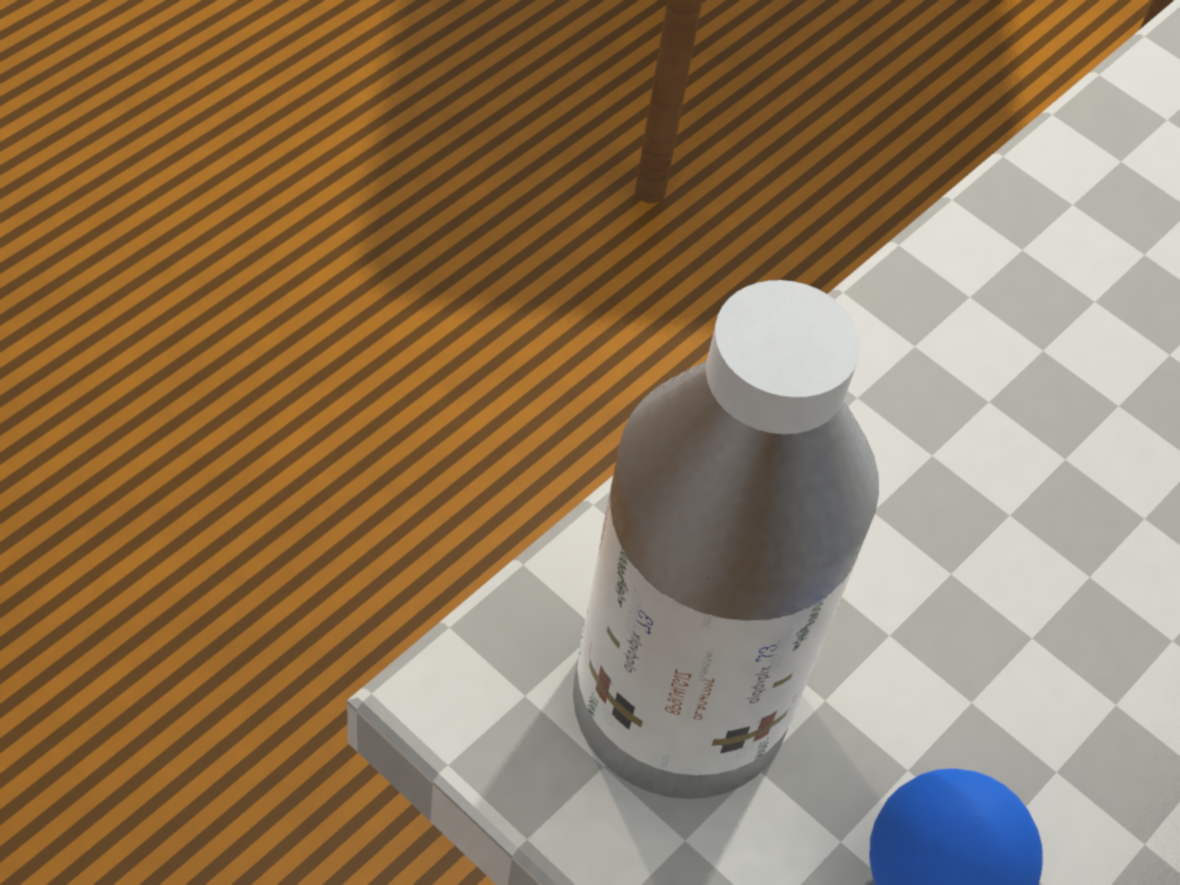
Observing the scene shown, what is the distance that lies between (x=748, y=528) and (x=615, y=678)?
3.23 inches

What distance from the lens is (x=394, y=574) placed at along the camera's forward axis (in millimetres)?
1493

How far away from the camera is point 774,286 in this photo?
403 millimetres

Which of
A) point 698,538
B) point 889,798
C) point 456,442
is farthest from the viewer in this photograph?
point 456,442

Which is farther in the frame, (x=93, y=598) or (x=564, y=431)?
(x=564, y=431)

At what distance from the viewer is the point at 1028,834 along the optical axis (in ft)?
1.552

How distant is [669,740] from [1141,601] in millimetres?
161

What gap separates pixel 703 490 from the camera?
0.412m

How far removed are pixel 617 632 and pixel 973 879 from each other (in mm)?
104

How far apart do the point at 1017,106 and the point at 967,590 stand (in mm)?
1376

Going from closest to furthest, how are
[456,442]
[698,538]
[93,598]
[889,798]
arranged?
[698,538]
[889,798]
[93,598]
[456,442]

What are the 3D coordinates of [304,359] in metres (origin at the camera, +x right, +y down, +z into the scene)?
(-0.236, -0.069, 1.600)

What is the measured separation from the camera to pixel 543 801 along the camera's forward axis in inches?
19.93

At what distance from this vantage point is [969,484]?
577 mm

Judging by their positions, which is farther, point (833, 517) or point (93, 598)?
point (93, 598)

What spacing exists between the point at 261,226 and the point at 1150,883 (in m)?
1.280

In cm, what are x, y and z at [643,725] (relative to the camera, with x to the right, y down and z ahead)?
(1.3, 7.1, 48.4)

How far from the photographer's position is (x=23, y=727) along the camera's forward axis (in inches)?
54.80

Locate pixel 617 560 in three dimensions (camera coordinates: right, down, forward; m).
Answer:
(0.006, 0.027, 0.446)

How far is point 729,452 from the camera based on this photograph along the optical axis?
0.406 m

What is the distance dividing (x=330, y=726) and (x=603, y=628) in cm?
97.7

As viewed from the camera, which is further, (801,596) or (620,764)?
(620,764)

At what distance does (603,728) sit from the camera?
1.645 ft
